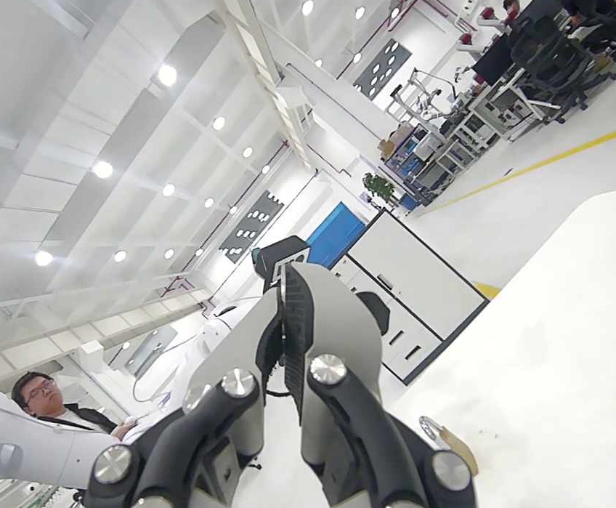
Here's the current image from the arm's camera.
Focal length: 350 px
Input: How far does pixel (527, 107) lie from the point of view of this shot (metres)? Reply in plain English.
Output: I'd estimate 4.40 m.
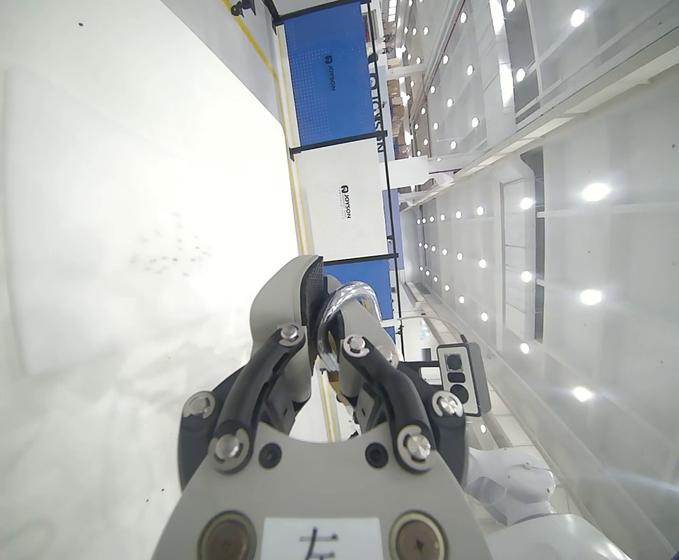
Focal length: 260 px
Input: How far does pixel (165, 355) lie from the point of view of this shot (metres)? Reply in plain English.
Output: I'd estimate 0.26 m.
